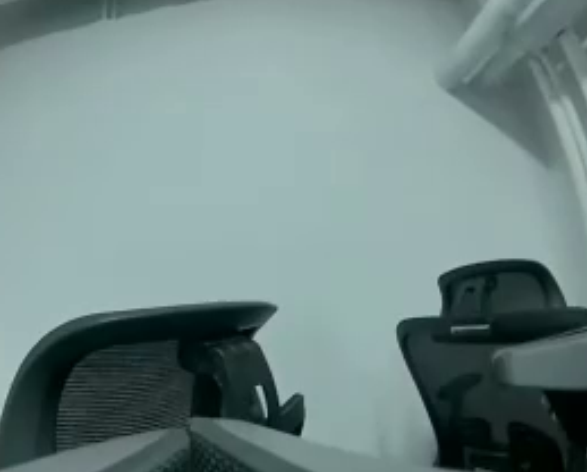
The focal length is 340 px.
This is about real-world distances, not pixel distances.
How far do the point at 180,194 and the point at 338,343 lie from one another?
83.5 cm

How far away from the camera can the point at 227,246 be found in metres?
1.273

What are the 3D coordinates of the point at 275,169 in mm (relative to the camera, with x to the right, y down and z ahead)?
(-67, -268, 1376)

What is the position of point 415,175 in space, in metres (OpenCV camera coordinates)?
(0.520, -0.251, 1.484)

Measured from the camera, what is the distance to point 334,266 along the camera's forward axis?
1.333 m

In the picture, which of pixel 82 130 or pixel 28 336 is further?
pixel 82 130

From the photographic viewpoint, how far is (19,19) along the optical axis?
1.338 meters

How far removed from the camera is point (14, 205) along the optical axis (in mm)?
1135

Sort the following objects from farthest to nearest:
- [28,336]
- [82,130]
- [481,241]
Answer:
[481,241], [82,130], [28,336]

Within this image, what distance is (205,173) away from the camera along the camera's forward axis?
4.327 ft

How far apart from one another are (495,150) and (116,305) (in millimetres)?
1803

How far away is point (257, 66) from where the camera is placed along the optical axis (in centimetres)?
147.3

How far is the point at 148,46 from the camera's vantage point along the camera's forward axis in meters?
1.410

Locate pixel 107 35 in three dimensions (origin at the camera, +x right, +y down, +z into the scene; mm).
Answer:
(-852, -1029, 1392)

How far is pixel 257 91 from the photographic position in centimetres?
144.2

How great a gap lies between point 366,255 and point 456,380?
62.5 centimetres

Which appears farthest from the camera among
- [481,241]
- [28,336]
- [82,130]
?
[481,241]

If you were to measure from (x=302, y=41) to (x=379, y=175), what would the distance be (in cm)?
72.6

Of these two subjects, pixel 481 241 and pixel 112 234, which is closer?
pixel 112 234

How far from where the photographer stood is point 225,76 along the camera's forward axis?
4.711ft

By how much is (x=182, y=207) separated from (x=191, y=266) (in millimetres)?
237

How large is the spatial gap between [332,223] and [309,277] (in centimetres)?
23.2
